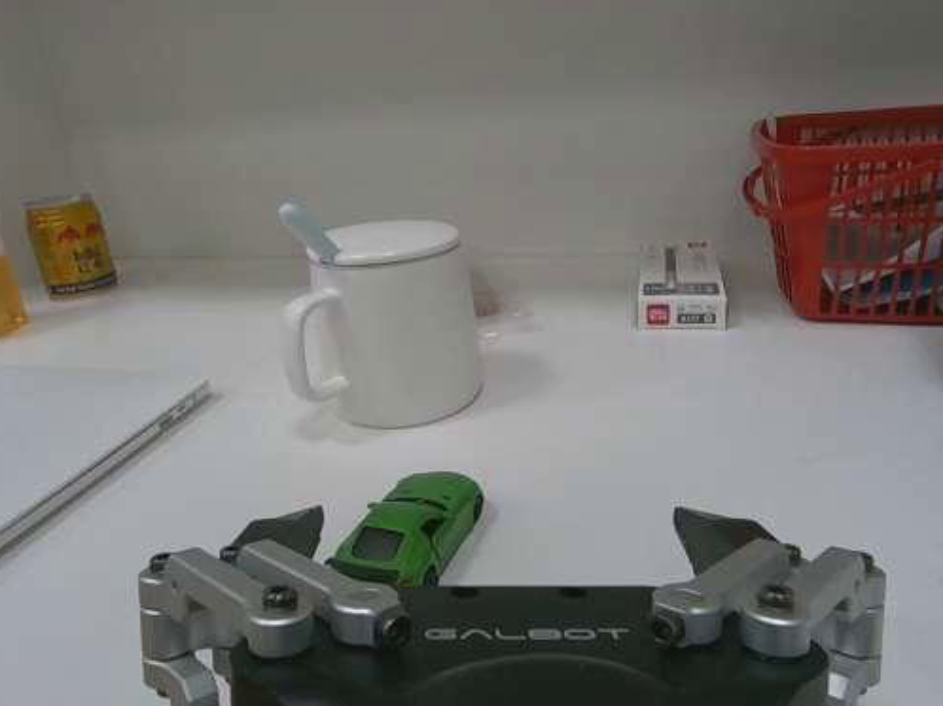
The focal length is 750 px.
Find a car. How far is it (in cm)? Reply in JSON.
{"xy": [409, 529], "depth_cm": 27.6}
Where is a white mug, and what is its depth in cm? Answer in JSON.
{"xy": [394, 324], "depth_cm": 38.2}
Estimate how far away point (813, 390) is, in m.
0.399
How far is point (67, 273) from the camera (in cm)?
69.5
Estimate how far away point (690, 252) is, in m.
0.583
